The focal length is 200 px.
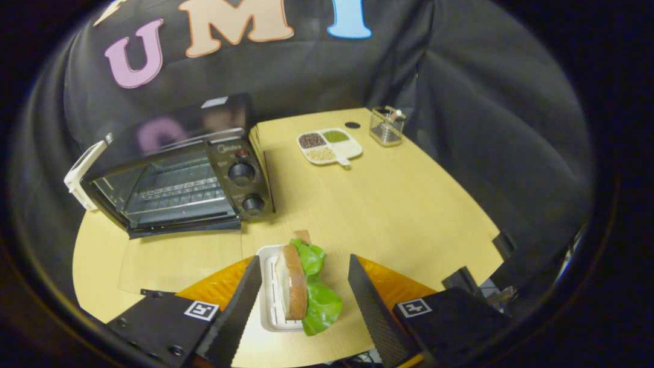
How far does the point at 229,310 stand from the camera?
6.6 centimetres

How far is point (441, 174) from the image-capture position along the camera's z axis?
1.498 ft

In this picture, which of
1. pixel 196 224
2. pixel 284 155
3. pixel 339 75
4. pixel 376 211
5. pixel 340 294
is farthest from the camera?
pixel 339 75

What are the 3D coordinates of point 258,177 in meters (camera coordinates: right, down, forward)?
(-0.097, -0.011, 0.269)

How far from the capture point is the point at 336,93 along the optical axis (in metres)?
0.67

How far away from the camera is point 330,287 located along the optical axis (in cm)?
24.9

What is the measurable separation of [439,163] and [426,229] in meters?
0.67

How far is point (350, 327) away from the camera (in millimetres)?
195

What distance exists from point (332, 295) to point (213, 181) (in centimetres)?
34.8

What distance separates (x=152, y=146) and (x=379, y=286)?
0.32 metres

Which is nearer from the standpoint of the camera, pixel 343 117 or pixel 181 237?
pixel 181 237

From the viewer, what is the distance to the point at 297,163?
48.7 centimetres

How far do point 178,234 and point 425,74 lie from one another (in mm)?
1081

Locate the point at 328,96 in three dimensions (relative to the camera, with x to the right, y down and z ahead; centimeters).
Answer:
(1.2, -37.1, 67.0)

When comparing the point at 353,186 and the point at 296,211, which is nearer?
the point at 296,211

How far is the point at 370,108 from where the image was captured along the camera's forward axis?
0.77m

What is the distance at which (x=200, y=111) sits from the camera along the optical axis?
28.3 cm

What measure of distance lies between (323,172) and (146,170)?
0.46 meters

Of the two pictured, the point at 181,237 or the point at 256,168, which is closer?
the point at 256,168

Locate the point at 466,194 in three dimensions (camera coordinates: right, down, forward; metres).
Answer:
(0.343, 0.031, 0.397)

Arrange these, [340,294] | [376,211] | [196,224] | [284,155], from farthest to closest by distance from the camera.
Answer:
[284,155]
[376,211]
[196,224]
[340,294]

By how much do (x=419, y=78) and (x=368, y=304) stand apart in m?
0.98

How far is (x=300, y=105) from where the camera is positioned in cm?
66.2
